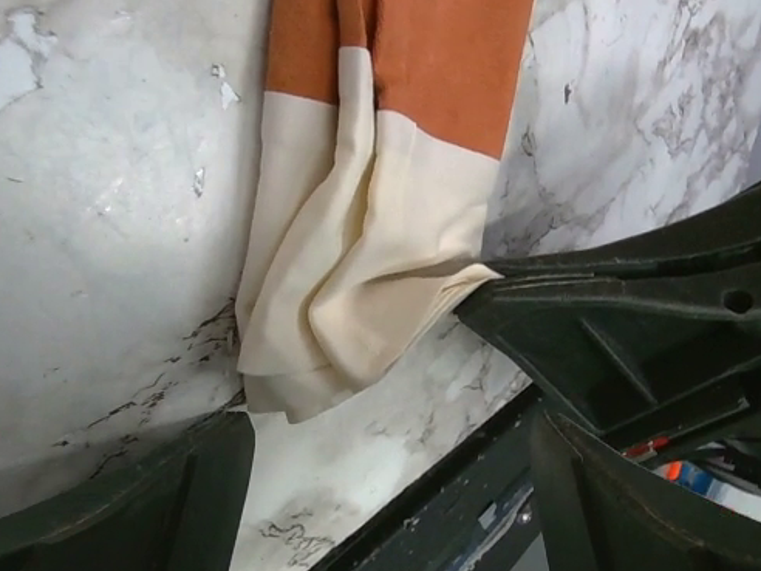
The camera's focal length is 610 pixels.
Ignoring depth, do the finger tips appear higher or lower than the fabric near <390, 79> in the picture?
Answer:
Lower
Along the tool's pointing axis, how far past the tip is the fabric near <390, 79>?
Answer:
Around 4.9cm
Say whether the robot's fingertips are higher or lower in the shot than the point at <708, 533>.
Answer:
Higher
